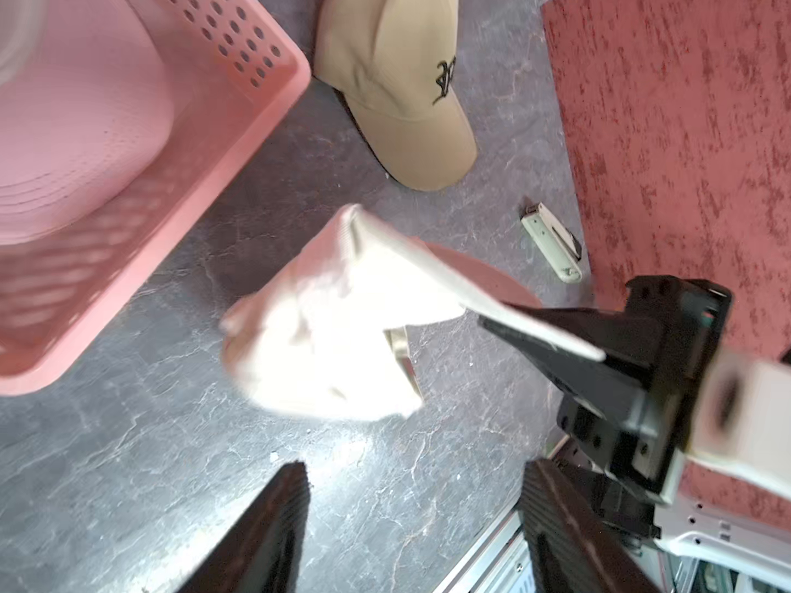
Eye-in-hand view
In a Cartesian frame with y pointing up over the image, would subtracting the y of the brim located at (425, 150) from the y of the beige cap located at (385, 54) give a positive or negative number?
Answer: positive
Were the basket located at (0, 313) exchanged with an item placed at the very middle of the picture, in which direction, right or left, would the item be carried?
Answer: left
